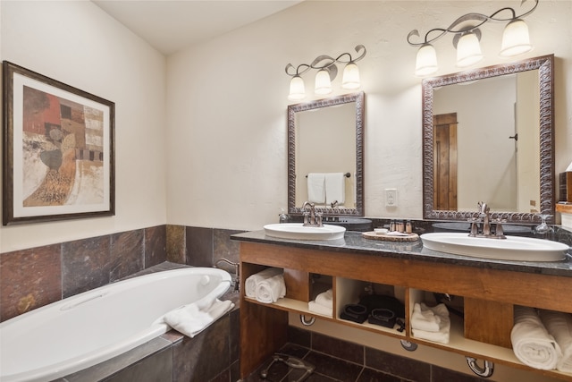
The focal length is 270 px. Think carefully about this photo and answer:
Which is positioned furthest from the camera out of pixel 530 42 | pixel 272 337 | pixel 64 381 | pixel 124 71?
pixel 124 71

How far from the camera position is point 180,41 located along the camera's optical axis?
8.08ft

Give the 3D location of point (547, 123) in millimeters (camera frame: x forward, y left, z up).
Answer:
(1299, -1269, 325)

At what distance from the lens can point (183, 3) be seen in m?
1.99

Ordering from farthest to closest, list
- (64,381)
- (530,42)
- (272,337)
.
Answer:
(272,337) → (530,42) → (64,381)

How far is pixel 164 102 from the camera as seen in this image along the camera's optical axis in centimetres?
267

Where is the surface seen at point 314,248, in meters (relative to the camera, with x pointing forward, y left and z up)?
(1.33, -0.14, -0.28)

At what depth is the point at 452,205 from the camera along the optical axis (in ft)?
4.94

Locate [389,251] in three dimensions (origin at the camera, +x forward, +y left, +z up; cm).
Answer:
(116, -45, -26)

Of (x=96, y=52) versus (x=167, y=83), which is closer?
(x=96, y=52)

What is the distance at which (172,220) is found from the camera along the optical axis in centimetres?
263

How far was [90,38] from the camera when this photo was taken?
6.51 feet

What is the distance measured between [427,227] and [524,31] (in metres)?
1.06

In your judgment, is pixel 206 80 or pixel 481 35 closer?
pixel 481 35

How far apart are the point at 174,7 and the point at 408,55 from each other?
1.74m

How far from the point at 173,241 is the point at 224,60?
1.73 metres

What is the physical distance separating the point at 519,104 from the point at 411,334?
127cm

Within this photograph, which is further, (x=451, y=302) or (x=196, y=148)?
(x=196, y=148)

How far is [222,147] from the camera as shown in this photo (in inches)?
92.1

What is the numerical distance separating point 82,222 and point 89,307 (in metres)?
0.60

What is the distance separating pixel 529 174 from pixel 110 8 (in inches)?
117

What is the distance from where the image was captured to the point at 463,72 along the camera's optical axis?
1.48 meters

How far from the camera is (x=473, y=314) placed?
111cm
